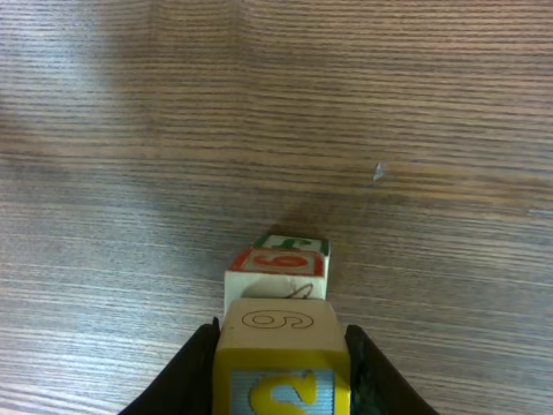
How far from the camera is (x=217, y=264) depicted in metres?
0.17

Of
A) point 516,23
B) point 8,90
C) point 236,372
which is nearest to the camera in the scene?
point 236,372

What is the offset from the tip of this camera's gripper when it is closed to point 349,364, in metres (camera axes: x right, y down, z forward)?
(0.014, -0.002, -0.018)

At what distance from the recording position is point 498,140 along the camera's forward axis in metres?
0.15

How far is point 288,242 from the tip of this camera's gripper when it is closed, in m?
0.06

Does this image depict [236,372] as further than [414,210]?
No

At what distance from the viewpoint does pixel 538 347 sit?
0.16m

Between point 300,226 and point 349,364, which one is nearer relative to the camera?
point 349,364

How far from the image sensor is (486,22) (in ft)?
0.48

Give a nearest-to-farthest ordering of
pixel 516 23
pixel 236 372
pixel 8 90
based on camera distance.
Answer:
pixel 236 372 < pixel 516 23 < pixel 8 90

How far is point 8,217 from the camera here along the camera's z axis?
188 millimetres

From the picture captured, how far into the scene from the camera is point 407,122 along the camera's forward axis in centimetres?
15.5

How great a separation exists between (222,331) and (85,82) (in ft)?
0.47

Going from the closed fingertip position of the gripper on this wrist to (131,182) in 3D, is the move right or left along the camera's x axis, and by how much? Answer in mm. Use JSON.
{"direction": "left", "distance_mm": 69}

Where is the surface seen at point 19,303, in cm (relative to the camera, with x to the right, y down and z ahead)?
(-13.3, 5.0, 19.4)

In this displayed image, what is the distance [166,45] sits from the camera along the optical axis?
6.51 inches

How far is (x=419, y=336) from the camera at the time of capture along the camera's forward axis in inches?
6.54

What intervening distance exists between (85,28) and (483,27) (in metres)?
0.17

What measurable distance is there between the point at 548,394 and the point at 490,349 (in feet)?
0.11

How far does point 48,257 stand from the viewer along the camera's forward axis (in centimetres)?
18.8

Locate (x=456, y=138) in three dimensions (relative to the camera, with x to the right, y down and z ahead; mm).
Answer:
(75, -28, 153)

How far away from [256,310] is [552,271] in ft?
0.44

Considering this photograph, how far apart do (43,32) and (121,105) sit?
0.05m

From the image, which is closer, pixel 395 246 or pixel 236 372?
pixel 236 372

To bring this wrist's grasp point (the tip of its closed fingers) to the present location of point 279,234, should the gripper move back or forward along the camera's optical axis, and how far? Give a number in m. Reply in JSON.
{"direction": "forward", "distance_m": 0.074}

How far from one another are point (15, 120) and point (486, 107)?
8.41 inches

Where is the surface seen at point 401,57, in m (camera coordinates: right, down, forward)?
(0.052, -0.062, 0.152)
